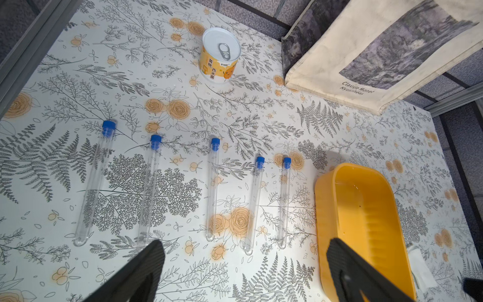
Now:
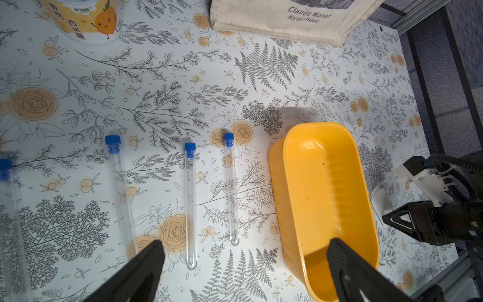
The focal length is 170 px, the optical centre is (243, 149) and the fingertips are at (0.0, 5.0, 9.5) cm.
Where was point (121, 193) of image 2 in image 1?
[212, 179]
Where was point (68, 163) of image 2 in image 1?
[187, 149]
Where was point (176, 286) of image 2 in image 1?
[234, 266]
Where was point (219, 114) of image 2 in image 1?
[281, 143]
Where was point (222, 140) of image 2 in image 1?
[281, 162]
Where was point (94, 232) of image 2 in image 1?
[191, 200]
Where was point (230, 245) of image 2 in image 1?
[277, 248]
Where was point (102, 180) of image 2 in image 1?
[202, 166]
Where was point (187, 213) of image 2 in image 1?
[250, 209]
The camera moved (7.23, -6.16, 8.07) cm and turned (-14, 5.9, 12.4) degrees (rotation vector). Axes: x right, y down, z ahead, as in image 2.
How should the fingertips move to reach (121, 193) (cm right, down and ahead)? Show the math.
Same point in image 1: (212, 179)
Lens distortion: small
Without the rotation = (212, 179) rotated by (14, -5.9, -12.4) degrees = (197, 146)
Parallax in x = 197 - 121 = 76 px
Pixels from centre = 197 - 243 = -46 px
Depth = (focal length * move right - pixels from centre * move ahead) / parallax = (170 * 7.23 - (-46) * 8.07) / 76 = (1229.1 - (-371.22)) / 76 = 1600.32 / 76 = 21.1 cm
Right of the camera ~ -15.3 cm
Down from the camera ~ 5.1 cm
Offset = (right, down, depth) - fingertips = (-15.3, 5.1, 21.1) - (0.0, 5.0, 9.5) = (-15.3, 0.1, 11.6) cm
Would closing now pinch that exact spot? no
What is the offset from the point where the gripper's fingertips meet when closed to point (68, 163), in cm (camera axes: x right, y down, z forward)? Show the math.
Same point in image 1: (187, 149)
Lens distortion: small
Without the rotation = (187, 149) rotated by (14, -5.9, -12.4) degrees = (162, 121)
Parallax in x = 162 - 68 = 94 px
Pixels from centre = 162 - 243 = -81 px
Depth = (focal length * move right - pixels from centre * move ahead) / parallax = (170 * 7.23 - (-81) * 8.07) / 94 = (1229.1 - (-653.67)) / 94 = 1882.77 / 94 = 20.0 cm
Right of the camera ~ -20.7 cm
Down from the camera ~ 1.5 cm
Offset = (right, down, depth) - fingertips = (-20.7, 1.5, 20.0) - (0.0, 5.0, 9.5) = (-20.7, -3.5, 10.5) cm
Would closing now pinch that exact spot? no
